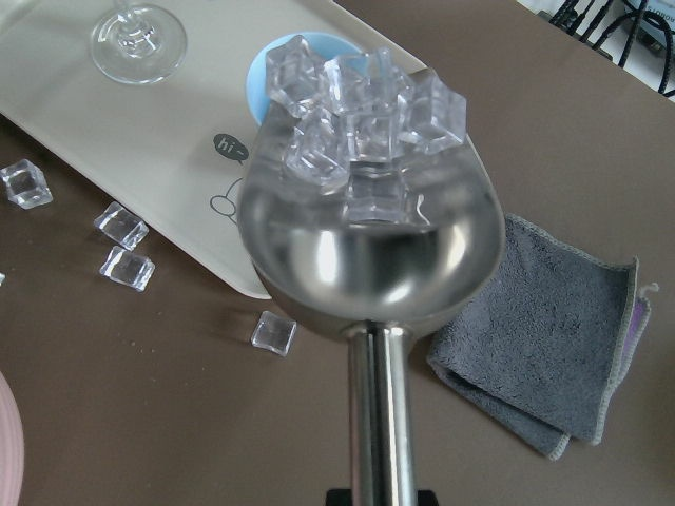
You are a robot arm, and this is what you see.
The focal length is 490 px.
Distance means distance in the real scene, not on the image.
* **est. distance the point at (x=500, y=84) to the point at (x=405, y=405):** 0.344 metres
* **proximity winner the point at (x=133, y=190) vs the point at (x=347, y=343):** The point at (x=347, y=343)
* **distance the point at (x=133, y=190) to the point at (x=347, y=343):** 0.266 metres
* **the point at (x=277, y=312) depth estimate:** 0.327 metres
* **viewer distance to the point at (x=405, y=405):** 0.111 metres
